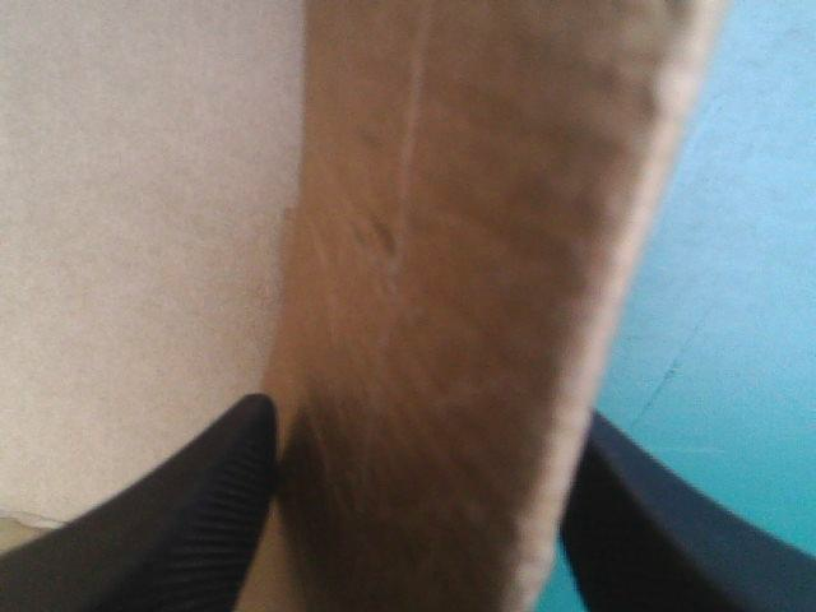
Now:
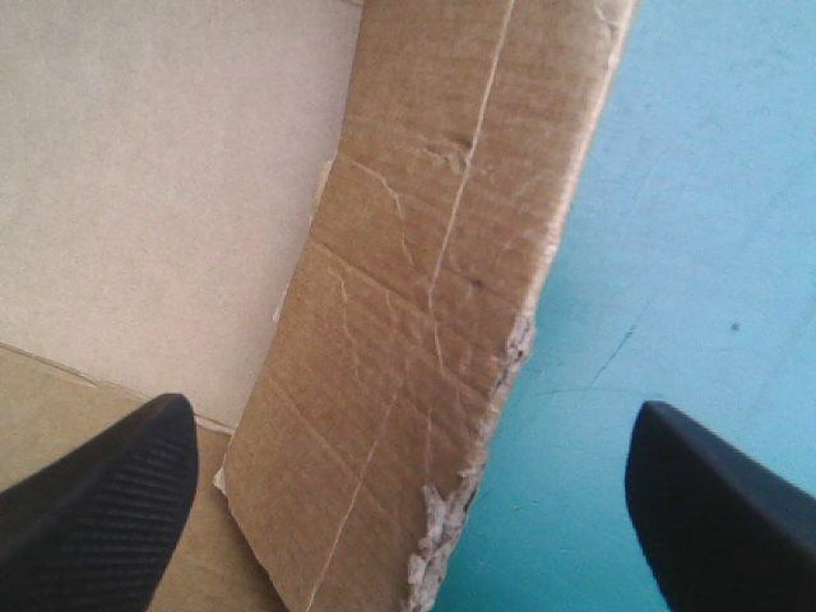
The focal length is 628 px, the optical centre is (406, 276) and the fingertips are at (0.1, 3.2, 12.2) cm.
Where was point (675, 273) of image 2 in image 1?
[736, 281]
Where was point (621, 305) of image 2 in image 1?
[658, 334]
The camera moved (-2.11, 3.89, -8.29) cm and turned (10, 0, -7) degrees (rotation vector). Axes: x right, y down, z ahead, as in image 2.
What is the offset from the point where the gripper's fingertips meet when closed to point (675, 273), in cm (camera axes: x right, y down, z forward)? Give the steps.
Match in image 1: (736, 281)
Lens distortion: small
With the camera's turn undone = (736, 281) rotated by (-10, 0, 7) degrees = (734, 433)
Shift in y = 433 − 273 = 160 px
Pixels from centre = 433 − 276 = 157 px
Depth = (focal length × move down − pixels from centre × move ahead) / shift = (628 × 3.89 − 157 × (-8.29)) / 160 = (2442.92 − (-1301.53)) / 160 = 3744.45 / 160 = 23.4 cm
Right of the camera = (x − centre x) × depth / focal length = (675 − 406) × 23.4 / 628 = 10.0 cm
Down from the camera = (y − centre y) × depth / focal length = (273 − 276) × 23.4 / 628 = -0.1 cm
Offset = (right, down, depth) − fingertips = (10.0, -0.1, 23.4) − (0.1, 3.2, 12.2) = (9.9, -3.3, 11.2) cm
Between the fingers? no
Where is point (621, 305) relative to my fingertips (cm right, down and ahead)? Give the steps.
Match in image 1: (658, 334)
Lens distortion: small
With the camera's turn undone = (658, 334) rotated by (-10, 0, 7) degrees = (651, 479)
Shift in y = 479 − 305 = 174 px
Pixels from centre = 479 − 276 = 203 px
Depth = (focal length × move down − pixels from centre × move ahead) / shift = (628 × 3.89 − 203 × (-8.29)) / 174 = (2442.92 − (-1682.87)) / 174 = 4125.79 / 174 = 23.7 cm
Right of the camera = (x − centre x) × depth / focal length = (621 − 406) × 23.7 / 628 = 8.1 cm
Down from the camera = (y − centre y) × depth / focal length = (305 − 276) × 23.7 / 628 = 1.1 cm
Offset = (right, down, depth) − fingertips = (8.1, 1.1, 23.7) − (0.1, 3.2, 12.2) = (8.0, -2.1, 11.5) cm
Between the fingers? no
